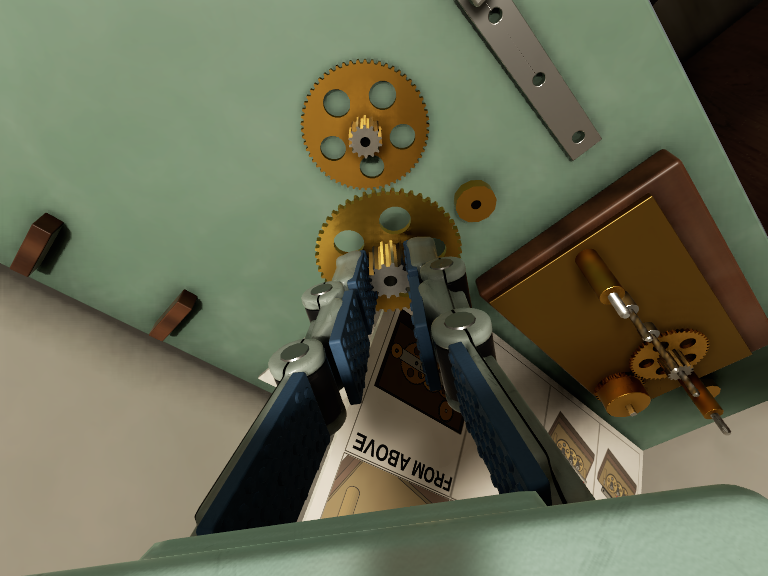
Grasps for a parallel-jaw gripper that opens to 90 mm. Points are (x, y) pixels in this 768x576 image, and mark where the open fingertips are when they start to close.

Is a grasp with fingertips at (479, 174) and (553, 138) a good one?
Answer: No

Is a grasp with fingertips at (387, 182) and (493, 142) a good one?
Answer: No

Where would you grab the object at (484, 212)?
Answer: [[439, 210], [507, 180]]

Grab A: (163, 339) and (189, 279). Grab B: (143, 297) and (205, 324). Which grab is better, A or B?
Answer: B

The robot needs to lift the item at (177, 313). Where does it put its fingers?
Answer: [[154, 300], [195, 321]]

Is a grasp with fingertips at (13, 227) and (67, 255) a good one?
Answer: Yes

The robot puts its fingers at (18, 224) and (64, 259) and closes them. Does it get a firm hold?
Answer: Yes

